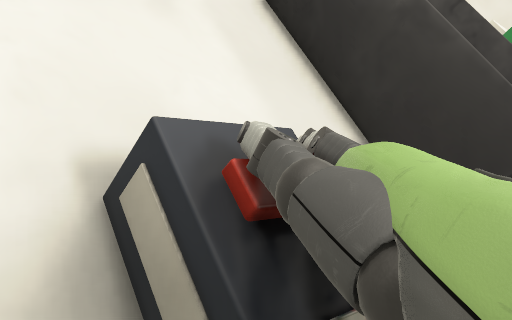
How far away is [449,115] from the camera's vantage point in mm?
384

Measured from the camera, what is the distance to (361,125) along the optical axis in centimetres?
44.8

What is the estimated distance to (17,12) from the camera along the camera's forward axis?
26.9cm

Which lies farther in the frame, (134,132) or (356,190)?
(134,132)

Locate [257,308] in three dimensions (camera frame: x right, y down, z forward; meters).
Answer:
(0.001, 0.050, 0.147)

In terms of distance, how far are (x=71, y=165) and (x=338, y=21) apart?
345 millimetres

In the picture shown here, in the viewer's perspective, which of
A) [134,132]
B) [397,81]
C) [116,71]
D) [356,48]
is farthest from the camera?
[356,48]

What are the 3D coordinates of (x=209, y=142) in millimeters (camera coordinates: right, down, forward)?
(-21, -8, 192)

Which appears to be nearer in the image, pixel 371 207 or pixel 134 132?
pixel 371 207

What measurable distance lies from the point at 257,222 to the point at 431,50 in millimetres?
300

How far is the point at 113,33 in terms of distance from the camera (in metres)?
0.313

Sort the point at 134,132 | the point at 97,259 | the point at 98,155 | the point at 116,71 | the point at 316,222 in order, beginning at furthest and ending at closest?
the point at 116,71 > the point at 134,132 > the point at 98,155 > the point at 97,259 > the point at 316,222

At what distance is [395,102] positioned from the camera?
42.1 cm

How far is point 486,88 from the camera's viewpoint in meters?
0.363

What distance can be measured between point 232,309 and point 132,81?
0.192 m

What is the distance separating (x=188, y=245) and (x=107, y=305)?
1.99 inches

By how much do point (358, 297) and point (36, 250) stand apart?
0.143 m

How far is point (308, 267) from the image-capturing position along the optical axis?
175 mm

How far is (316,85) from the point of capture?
0.468 metres

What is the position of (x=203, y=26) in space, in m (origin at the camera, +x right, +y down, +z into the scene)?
(-0.049, -0.124, 0.404)

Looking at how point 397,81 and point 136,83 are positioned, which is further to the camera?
point 397,81

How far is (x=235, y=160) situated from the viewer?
179mm

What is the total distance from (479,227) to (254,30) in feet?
1.408
